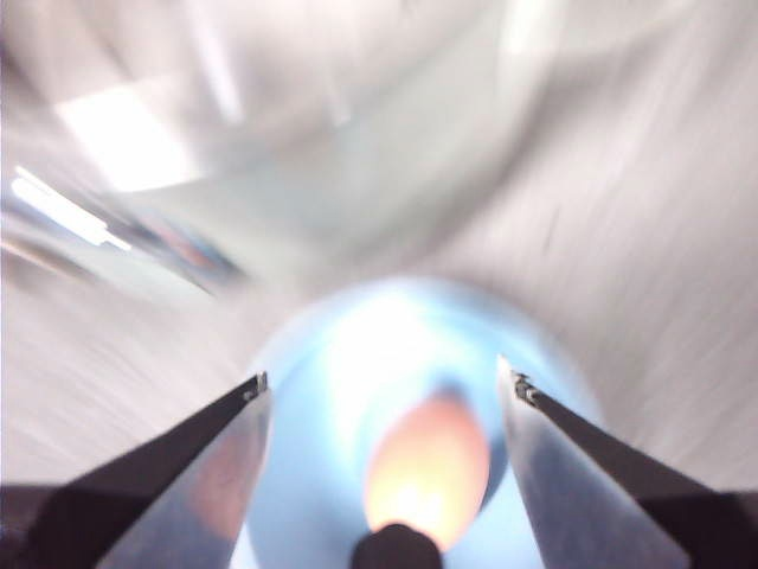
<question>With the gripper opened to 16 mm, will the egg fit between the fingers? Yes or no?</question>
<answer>no</answer>
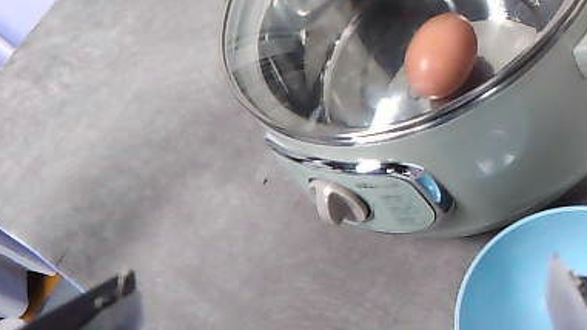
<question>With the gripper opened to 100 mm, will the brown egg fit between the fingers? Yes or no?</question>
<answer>yes</answer>
